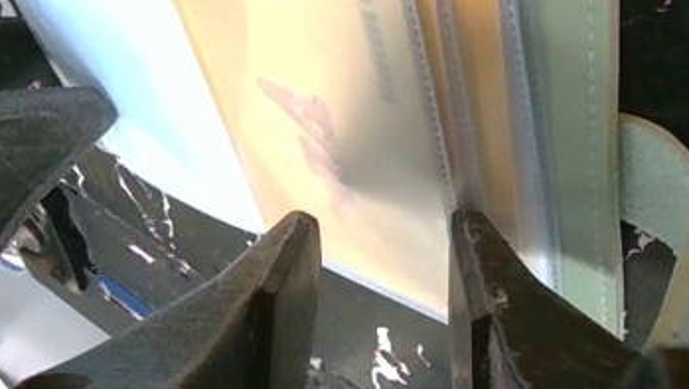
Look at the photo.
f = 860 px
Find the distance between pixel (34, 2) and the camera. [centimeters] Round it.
It's about 21 centimeters away.
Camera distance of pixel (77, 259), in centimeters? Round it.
It's roughly 36 centimeters from the lens.
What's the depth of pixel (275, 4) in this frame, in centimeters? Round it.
15 centimeters from the camera.
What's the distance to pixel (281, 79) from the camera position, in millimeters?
About 165 millimeters.
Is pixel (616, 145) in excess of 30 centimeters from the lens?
Nope
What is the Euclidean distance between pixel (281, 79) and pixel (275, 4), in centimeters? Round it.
Around 2 centimeters.
